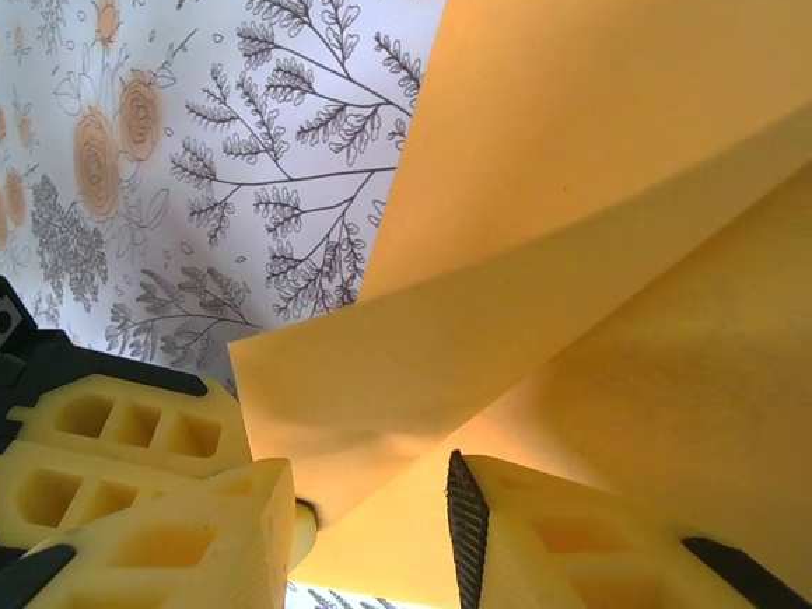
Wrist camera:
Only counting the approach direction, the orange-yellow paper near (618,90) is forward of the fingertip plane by 1.6 centimeters.
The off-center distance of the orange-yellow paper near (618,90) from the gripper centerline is 3.7 centimeters right.
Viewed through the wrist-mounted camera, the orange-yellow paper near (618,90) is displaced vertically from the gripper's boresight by 6.2 centimeters up.
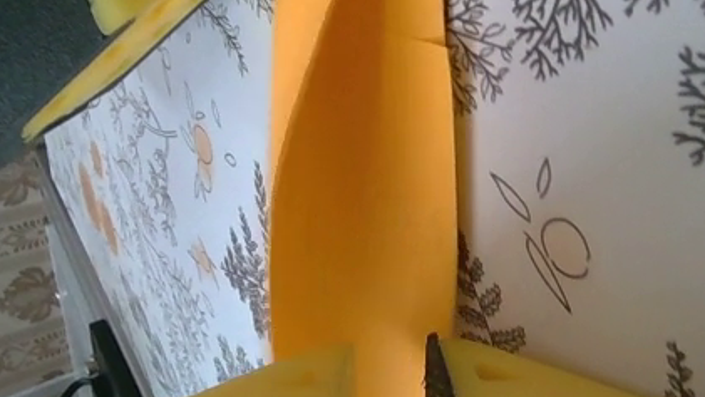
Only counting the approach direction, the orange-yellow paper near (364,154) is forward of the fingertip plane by 1.8 centimeters.
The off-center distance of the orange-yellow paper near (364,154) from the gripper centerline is 0.5 centimeters left.
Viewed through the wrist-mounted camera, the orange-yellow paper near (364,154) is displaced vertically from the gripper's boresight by 2.5 centimeters up.
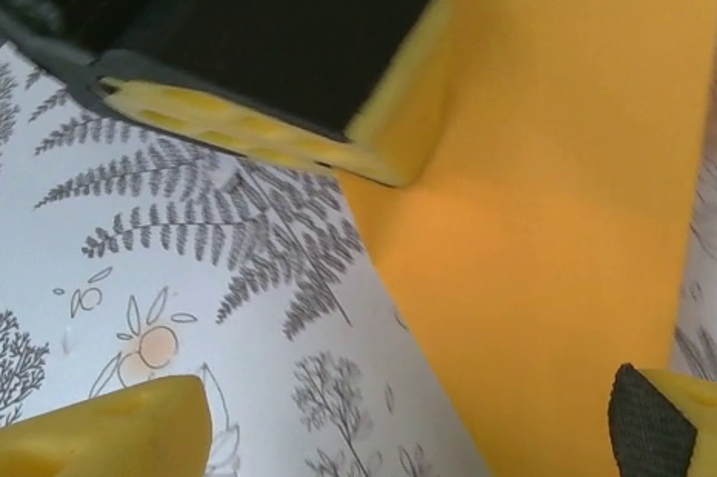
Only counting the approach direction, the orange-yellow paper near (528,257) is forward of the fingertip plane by 5.8 centimeters.
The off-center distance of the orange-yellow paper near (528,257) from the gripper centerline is 3.0 centimeters right.
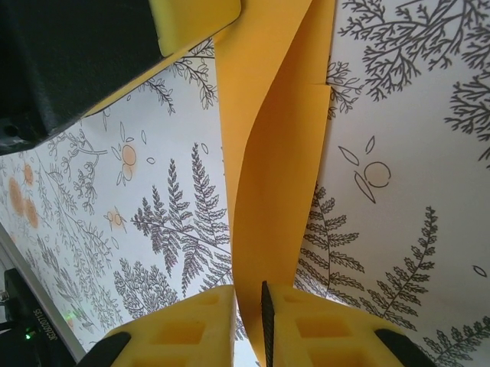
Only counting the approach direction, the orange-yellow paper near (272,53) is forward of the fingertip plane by 2.9 centimeters.
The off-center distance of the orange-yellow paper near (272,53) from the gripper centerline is 0.7 centimeters right.
